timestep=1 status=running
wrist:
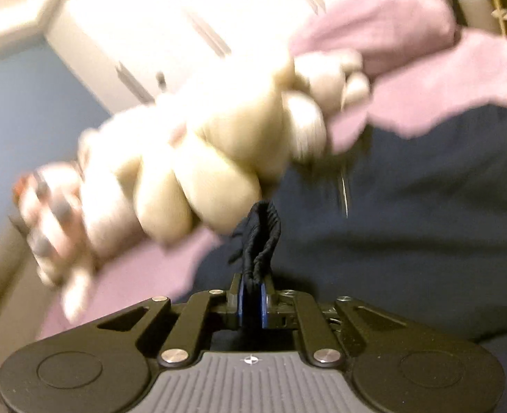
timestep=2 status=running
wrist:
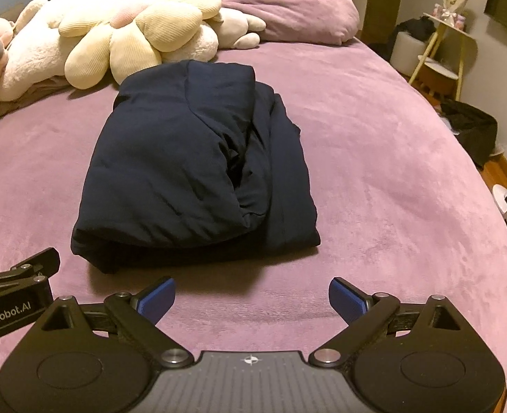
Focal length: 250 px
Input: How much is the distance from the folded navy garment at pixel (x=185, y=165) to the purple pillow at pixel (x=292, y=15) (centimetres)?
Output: 81.8 cm.
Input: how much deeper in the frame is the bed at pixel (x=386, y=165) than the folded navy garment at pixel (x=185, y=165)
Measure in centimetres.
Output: 15.5 cm.
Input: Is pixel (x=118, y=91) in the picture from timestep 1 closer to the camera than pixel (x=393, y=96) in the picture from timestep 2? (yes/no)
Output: No.
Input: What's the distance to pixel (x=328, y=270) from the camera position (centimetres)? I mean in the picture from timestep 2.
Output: 27.2 cm.
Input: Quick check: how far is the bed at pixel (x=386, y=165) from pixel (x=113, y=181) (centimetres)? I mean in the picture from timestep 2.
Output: 38.8 cm.
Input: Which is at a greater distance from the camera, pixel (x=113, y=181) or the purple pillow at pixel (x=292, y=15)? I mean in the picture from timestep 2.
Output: The purple pillow at pixel (x=292, y=15).
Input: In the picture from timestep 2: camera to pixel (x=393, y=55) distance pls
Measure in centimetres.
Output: 186.1 cm.
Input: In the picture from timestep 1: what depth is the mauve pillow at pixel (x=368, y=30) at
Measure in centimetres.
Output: 47.5 cm.
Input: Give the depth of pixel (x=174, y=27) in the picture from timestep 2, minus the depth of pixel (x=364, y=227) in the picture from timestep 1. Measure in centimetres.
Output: 25.3 cm.
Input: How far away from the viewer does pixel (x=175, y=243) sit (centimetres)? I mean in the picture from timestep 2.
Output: 21.3 cm.
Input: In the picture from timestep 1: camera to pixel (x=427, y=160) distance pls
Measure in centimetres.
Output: 24.7 cm.
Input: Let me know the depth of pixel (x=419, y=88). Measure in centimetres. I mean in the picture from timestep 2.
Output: 175.4 cm.
